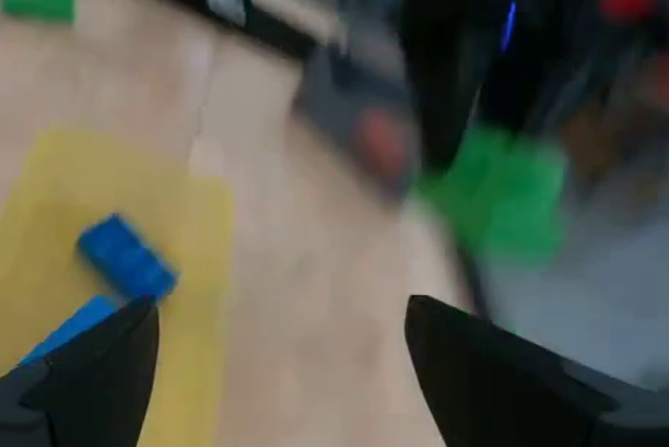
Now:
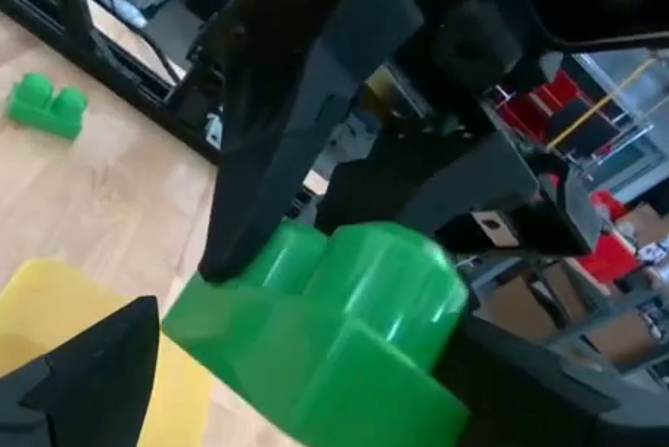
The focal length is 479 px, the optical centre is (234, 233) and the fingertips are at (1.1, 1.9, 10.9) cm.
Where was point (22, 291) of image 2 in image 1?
[50, 153]
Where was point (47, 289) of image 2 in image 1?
[76, 154]
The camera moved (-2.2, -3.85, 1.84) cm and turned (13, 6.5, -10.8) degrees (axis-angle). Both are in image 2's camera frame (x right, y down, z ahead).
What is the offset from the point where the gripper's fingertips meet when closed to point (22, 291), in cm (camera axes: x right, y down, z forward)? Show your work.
In image 1: (50, 153)
Lens distortion: small
Corrected for the turn = (50, 153) rotated by (-13, -6.5, 10.8) degrees = (-2, 221)
Parallax in y = 221 − 291 = -70 px
Pixels from centre = 221 − 233 = -12 px
Depth = (focal length × move down − pixels from centre × move ahead) ÷ parallax = (479 × (-3.85) − (-12) × 1.84) ÷ (-70) = (-1844.15 − (-22.08)) ÷ (-70) = -1822.07 ÷ (-70) = 26.0 cm
Right of the camera = (x − centre x) × depth ÷ focal length = (22 − 234) × 26.0 ÷ 479 = -11.5 cm
Down from the camera = (y − centre y) × depth ÷ focal length = (291 − 233) × 26.0 ÷ 479 = 3.1 cm
Offset = (right, down, depth) − fingertips = (-11.5, 3.1, 26.0) − (1.1, 1.9, 10.9) = (-12.6, 1.2, 15.1) cm
Would the fingertips close on that exact spot? no
